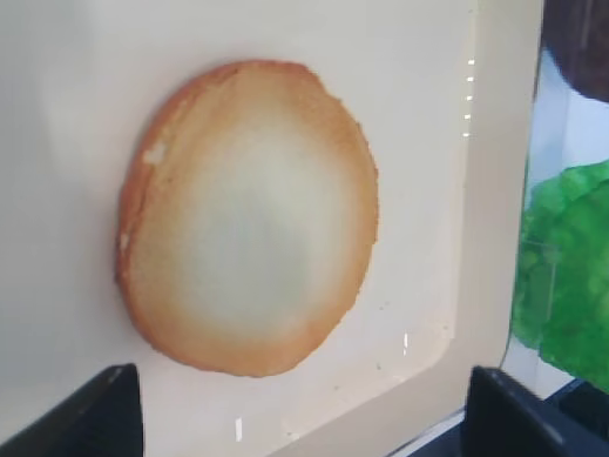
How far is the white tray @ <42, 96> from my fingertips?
It's 9.4 cm.
